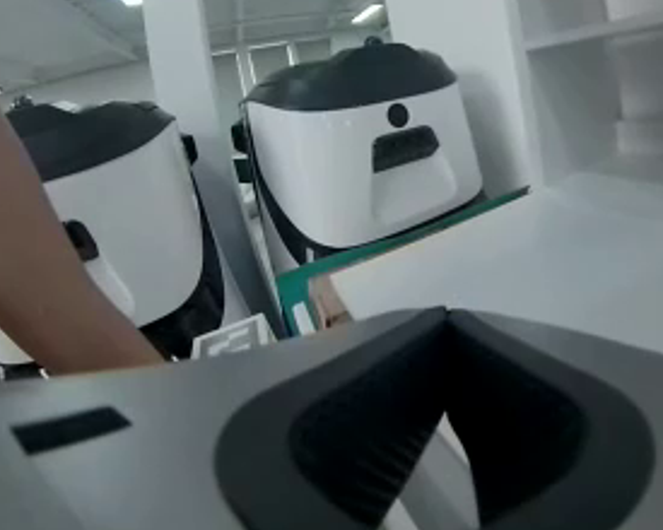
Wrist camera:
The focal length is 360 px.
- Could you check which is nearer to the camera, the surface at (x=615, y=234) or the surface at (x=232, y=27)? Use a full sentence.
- Looking at the surface at (x=615, y=234) and the surface at (x=232, y=27), the camera sits closer to the surface at (x=615, y=234).
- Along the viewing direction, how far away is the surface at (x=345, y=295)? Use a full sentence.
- In camera coordinates, the surface at (x=345, y=295) has a depth of 45.5 cm.
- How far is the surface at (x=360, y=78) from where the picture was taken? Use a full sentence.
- The camera is separated from the surface at (x=360, y=78) by 68.9 cm.
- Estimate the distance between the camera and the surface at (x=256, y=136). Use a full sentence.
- In camera coordinates, the surface at (x=256, y=136) has a depth of 87.5 cm.
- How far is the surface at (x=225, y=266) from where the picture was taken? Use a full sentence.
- In this image, the depth of the surface at (x=225, y=266) is roughly 91.8 cm.
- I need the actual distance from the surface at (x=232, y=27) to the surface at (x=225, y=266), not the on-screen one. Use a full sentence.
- A straight line from the surface at (x=232, y=27) to the surface at (x=225, y=266) would be 512.5 cm long.
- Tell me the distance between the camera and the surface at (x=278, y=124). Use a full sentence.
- The z-distance from the camera to the surface at (x=278, y=124) is 76.8 cm.
